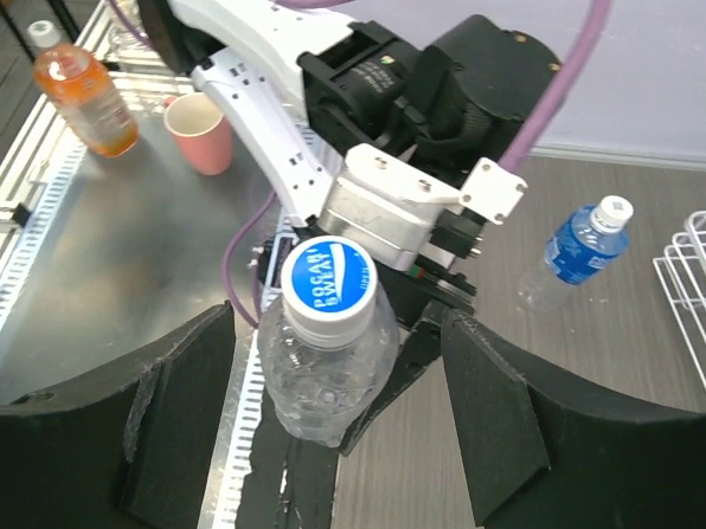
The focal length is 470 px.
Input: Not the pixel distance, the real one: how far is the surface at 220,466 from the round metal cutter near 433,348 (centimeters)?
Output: Not visible
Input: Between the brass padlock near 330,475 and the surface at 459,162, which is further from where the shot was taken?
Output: Not in the image
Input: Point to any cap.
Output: 329,285
